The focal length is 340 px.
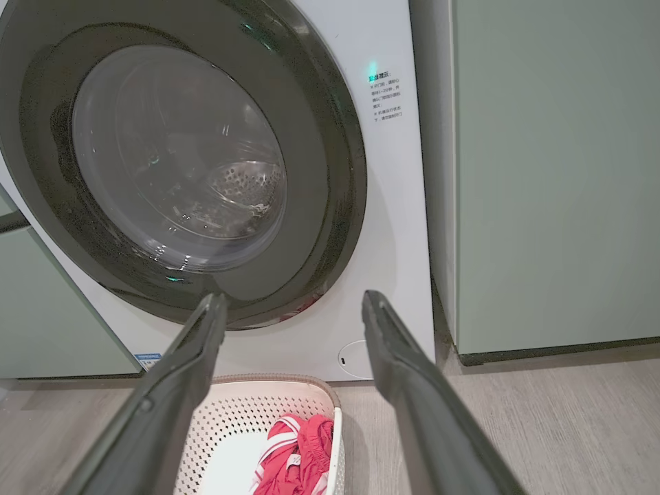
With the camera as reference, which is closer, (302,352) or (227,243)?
(227,243)

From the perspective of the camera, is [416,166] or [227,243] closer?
[416,166]

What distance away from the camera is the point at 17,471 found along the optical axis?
65.0 centimetres

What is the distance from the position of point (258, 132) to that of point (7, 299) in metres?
0.644

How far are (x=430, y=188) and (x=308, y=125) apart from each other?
0.681ft

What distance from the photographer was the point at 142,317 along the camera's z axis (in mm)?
593

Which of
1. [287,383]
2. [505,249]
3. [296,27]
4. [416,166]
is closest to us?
[296,27]

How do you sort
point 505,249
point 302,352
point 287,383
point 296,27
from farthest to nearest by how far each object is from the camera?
point 302,352, point 287,383, point 505,249, point 296,27

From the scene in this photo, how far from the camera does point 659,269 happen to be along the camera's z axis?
0.485 m

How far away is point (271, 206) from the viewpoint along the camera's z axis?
0.474 m

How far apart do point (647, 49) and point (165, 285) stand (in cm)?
63.8

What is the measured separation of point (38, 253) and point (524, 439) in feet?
2.803

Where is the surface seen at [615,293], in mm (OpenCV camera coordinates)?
(403, 66, 512)

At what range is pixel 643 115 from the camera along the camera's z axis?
1.231 ft

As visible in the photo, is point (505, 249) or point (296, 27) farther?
point (505, 249)

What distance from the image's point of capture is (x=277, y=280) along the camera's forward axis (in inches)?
18.69

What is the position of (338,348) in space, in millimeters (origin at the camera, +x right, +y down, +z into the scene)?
(14, 181, 603)

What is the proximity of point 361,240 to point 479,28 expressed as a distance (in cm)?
26.3

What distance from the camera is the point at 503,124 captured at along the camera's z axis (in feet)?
1.257

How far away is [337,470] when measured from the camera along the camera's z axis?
39.8cm

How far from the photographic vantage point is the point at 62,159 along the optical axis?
1.366 ft

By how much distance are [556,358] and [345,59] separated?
25.26 inches

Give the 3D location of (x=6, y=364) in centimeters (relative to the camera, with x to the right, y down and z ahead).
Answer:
(-81.7, 29.9, 74.0)
